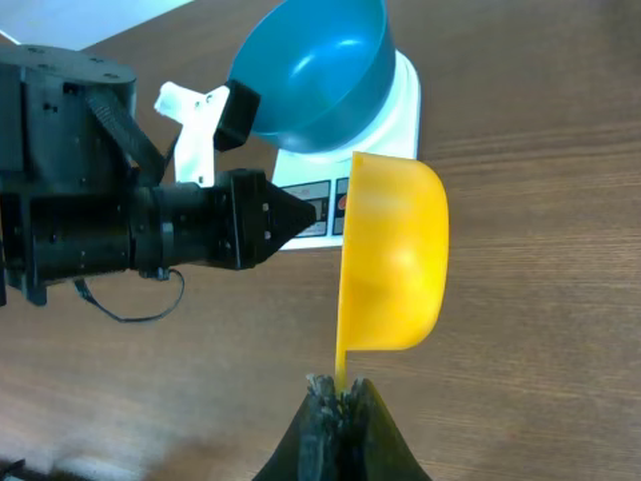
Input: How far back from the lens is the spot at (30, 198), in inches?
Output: about 8.8 in
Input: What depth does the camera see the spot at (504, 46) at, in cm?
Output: about 40.2 cm
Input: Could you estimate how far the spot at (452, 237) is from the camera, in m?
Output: about 0.356 m
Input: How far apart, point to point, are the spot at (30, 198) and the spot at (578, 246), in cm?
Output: about 34.2 cm
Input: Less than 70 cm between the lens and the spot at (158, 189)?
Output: yes
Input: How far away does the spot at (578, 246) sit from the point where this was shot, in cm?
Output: about 30.2 cm
